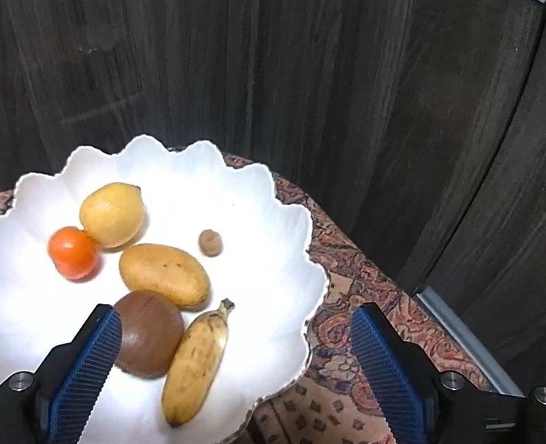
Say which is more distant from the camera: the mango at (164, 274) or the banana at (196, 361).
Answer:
the mango
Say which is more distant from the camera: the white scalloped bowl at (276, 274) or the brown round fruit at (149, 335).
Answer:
the white scalloped bowl
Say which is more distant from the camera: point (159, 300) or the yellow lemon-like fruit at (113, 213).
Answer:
the yellow lemon-like fruit at (113, 213)
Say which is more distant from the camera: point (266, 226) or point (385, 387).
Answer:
point (266, 226)
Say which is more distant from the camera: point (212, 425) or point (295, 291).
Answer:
point (295, 291)
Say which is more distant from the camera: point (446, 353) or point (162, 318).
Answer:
point (446, 353)
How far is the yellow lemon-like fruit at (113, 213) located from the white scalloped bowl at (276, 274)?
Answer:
14.4 cm
